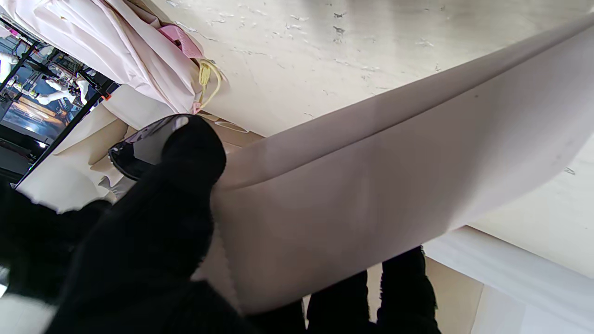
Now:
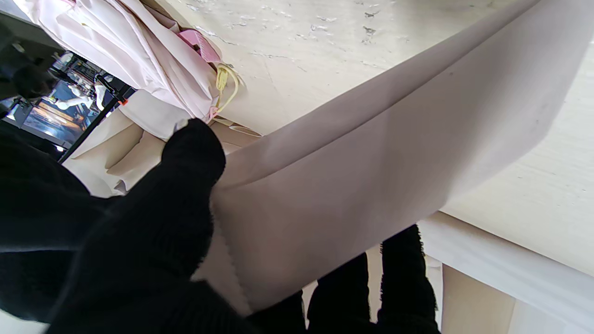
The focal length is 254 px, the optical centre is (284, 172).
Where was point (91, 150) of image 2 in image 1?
[74, 146]
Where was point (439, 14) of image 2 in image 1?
[399, 16]
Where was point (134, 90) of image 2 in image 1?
[118, 84]
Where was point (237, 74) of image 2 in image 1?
[220, 70]
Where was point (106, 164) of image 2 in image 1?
[90, 161]
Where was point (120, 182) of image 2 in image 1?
[105, 178]
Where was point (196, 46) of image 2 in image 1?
[178, 42]
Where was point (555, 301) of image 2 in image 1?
[520, 285]
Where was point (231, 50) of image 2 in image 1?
[212, 46]
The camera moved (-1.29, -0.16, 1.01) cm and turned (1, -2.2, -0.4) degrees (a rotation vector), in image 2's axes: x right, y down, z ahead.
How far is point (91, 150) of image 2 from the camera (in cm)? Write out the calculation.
In image 1: (74, 146)
Lens distortion: small
With the camera's turn undone = (74, 146) rotated by (-1, 2.2, 0.4) degrees = (90, 150)
Disparity in x = 90 - 91 = -1 px, too small to triangulate
Depth ≈ 79.7 cm
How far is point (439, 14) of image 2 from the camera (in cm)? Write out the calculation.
In image 1: (399, 16)
Lens distortion: small
With the camera's turn undone = (399, 16) rotated by (-1, 2.2, 0.4) degrees = (411, 20)
Disparity in x = 411 - 439 = -28 px
Pixels from centre = 411 - 284 = 127 px
Depth = (focal length * move right - pixels from centre * move ahead) / disparity = (254 * (-1.29) - 127 * 1.01) / (-28) = (-327.66 - 128.27) / (-28) = -455.93 / (-28) = 16.3 cm
